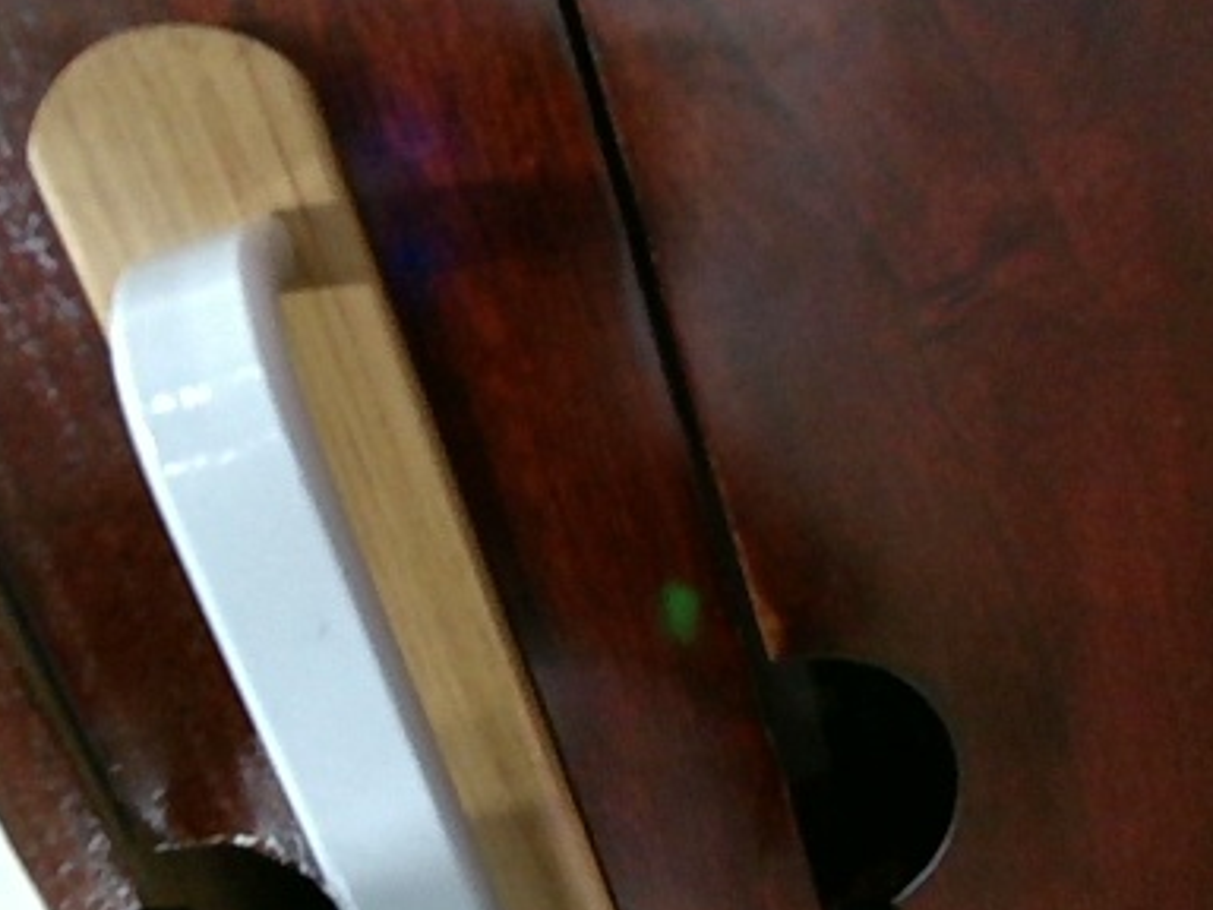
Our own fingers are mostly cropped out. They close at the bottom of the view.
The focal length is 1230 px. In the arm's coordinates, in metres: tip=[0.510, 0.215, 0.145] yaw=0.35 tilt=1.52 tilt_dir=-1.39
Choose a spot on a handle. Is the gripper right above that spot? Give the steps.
Handle: pixel (314, 687)
Where the gripper would land: (503, 875)
Offset right in the image ≈ -0.035 m
Offset up in the image ≈ 0.050 m
Image right, in the arm's axes = (cos(yaw), sin(yaw)) = (cos(0.35), sin(0.35)) = (0.939, 0.343)
Image up, in the arm's axes = (-sin(yaw), cos(yaw)) = (-0.343, 0.939)
Move = offset right × image right + offset up × image up = -0.035 × (0.939, 0.343) + 0.050 × (-0.343, 0.939) = (-0.050, 0.035) m
New position = tip + move = (0.510, 0.215) + (-0.050, 0.035) = (0.460, 0.250) m
Distance to move = √((-0.050)² + 0.035²) = 0.061 m
Lined up (within 0.02 m)? 0.061 ≥ 0.02, so no
